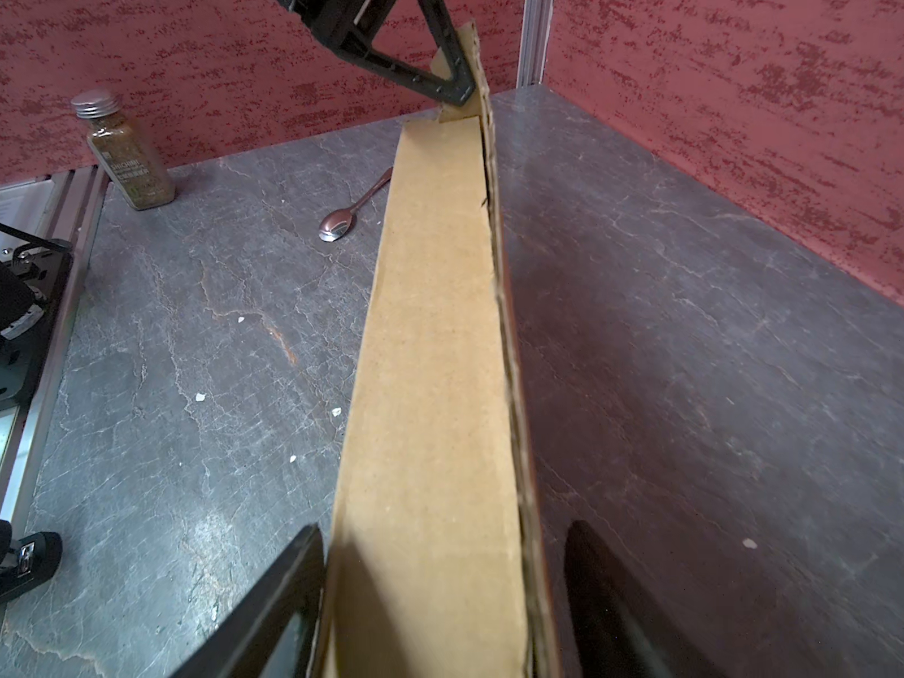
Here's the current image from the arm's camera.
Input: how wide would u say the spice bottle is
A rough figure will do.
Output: Somewhere near 2in.
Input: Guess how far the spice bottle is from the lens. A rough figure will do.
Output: About 17in.
